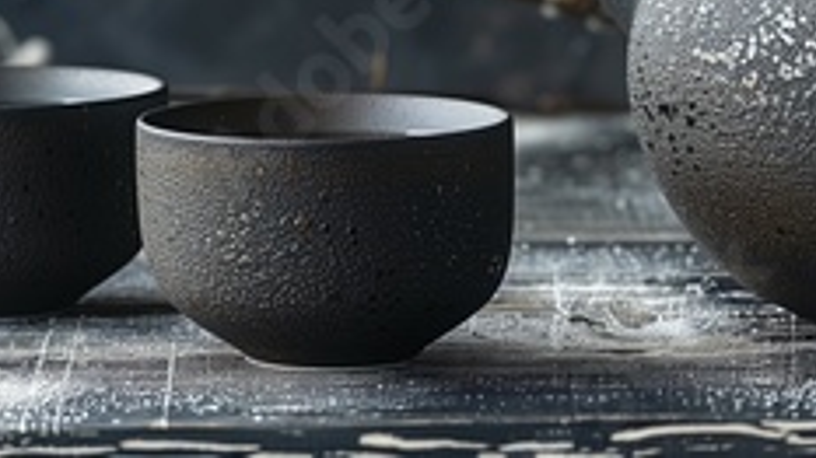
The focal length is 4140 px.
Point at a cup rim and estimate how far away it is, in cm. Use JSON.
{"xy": [323, 103], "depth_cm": 101.6}
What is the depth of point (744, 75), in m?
0.96
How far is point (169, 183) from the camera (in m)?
0.96
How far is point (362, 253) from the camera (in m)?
0.94
